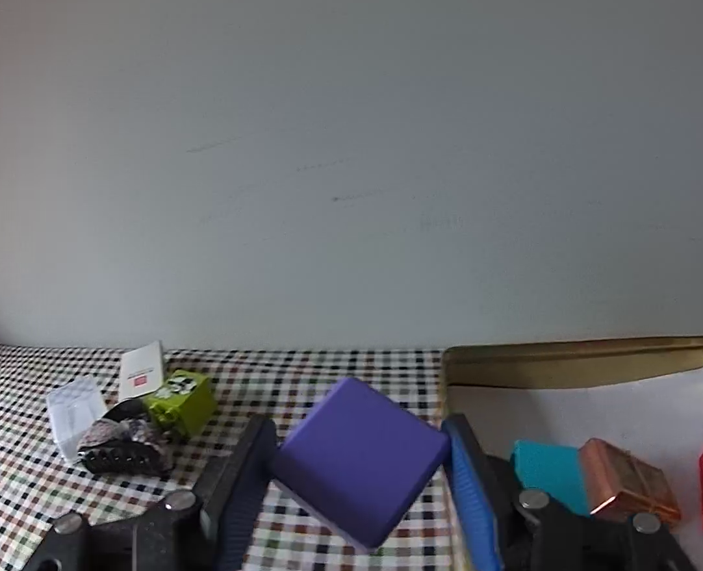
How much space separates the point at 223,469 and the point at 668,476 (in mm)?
260

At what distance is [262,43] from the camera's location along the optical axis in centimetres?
25.9

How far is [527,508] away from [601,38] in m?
0.34

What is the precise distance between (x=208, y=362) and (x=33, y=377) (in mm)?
226

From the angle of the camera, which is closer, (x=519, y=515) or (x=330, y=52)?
(x=519, y=515)

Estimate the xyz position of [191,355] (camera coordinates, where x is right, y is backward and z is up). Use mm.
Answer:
(-155, -359, -65)

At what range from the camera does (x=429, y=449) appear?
0.319 feet

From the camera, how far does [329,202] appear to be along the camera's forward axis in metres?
0.31

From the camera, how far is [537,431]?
224 millimetres

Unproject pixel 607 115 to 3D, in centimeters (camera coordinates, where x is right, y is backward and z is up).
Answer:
(20.5, -25.2, 14.3)

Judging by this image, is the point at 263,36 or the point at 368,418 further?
the point at 263,36

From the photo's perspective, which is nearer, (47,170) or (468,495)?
(468,495)

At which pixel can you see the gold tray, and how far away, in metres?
[577,363], 0.252 metres

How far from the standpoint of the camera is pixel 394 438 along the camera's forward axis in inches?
3.93

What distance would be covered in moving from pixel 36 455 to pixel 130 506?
12.2 centimetres

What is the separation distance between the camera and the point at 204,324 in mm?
358

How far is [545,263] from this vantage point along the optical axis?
30.8 centimetres

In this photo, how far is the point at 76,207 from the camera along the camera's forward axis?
0.32m
